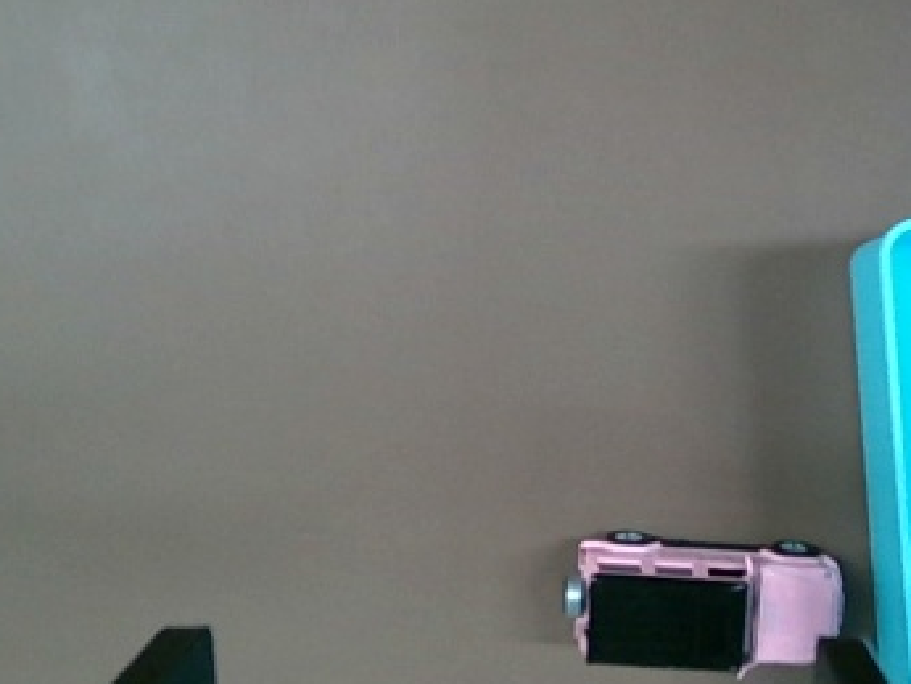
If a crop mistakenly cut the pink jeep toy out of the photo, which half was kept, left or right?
left

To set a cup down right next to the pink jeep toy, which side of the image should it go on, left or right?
right

